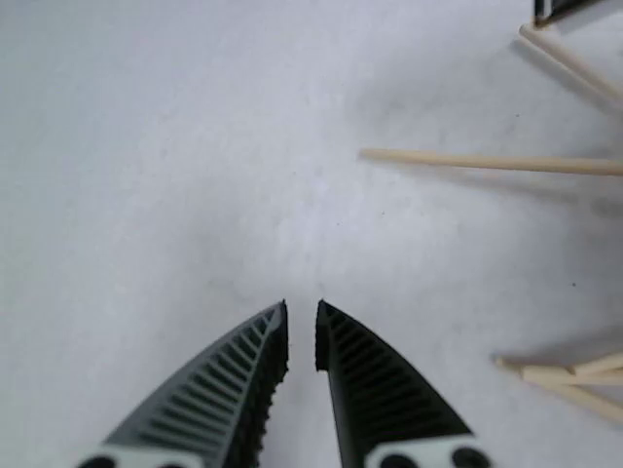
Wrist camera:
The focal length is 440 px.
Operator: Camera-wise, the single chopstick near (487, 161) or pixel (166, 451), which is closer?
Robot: Pixel (166, 451)
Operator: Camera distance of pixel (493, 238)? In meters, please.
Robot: 0.174 meters
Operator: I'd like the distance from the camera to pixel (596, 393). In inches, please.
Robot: 5.7 inches
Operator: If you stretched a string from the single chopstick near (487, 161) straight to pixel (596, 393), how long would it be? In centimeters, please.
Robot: 9.5 centimeters
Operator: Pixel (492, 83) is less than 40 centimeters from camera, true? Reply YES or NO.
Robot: YES
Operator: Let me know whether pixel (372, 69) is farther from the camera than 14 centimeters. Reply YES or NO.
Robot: YES
